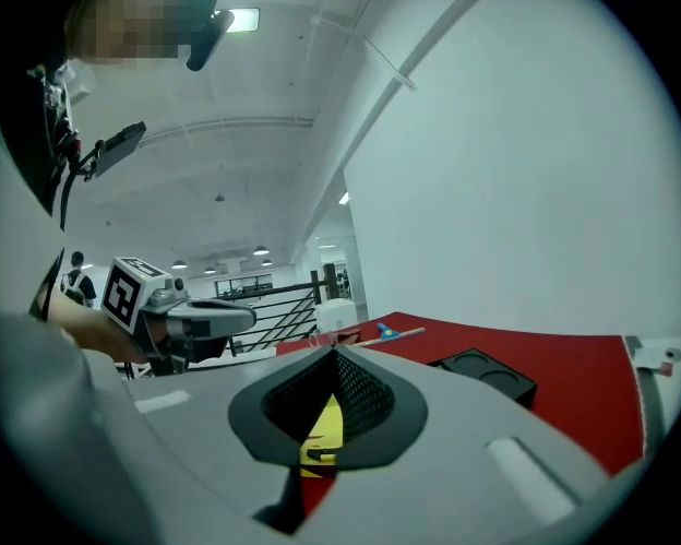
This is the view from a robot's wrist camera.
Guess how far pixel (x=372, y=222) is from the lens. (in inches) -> Approx. 50.6 inches.
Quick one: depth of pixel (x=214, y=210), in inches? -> Approx. 158.7 inches.
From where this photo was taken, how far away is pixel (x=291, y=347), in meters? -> Approx. 0.794 meters.
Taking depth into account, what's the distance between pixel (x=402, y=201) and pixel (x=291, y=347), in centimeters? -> Approx. 105.3 centimeters.
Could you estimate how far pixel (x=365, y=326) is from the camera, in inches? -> Approx. 38.1 inches.
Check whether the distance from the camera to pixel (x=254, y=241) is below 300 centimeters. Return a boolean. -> False
